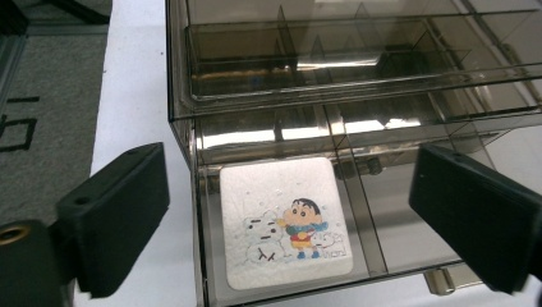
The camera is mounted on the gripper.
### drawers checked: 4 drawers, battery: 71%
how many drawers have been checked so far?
4 drawers have been checked so far.

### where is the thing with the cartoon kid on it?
in the open clear drawer

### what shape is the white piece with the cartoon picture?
square with rounded corners

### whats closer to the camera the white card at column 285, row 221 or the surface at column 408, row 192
the white card at column 285, row 221

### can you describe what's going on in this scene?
A see-through, smoky plastic organizer sits on a white surface with one of its divided drawers pulled open. A white piece printed with a cartoon kid and a snowman lies in one of the compartments. Two black gripper fingers reach in from the left and right sides.

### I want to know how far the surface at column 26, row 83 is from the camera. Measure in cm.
101cm

